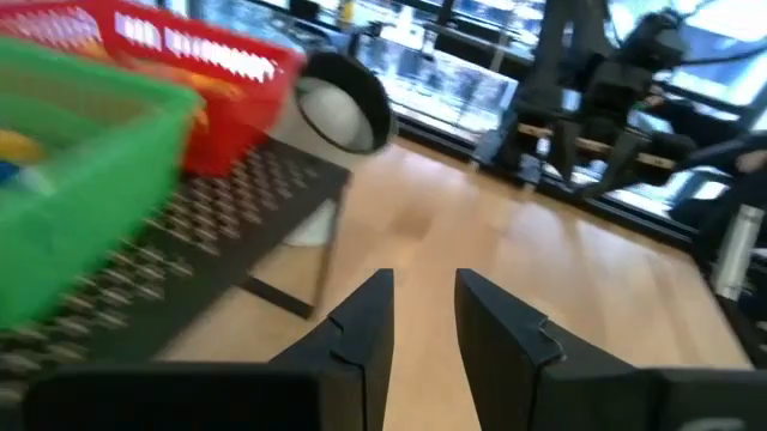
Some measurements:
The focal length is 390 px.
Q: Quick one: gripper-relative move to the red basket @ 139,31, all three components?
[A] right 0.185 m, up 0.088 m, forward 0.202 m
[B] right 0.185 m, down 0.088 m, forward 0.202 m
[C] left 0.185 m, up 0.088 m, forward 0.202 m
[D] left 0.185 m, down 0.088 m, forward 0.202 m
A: C
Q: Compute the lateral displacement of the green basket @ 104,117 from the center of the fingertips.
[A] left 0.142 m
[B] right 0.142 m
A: A
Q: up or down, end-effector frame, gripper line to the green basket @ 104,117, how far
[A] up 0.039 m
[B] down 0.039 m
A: A
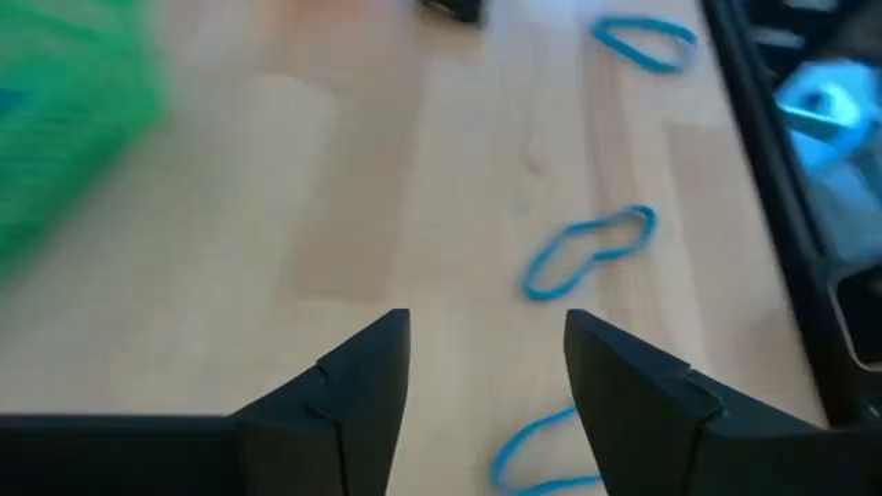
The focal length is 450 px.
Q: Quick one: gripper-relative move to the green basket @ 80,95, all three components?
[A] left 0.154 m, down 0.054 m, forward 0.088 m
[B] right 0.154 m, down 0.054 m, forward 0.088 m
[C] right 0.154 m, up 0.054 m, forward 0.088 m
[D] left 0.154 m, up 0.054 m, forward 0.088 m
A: D
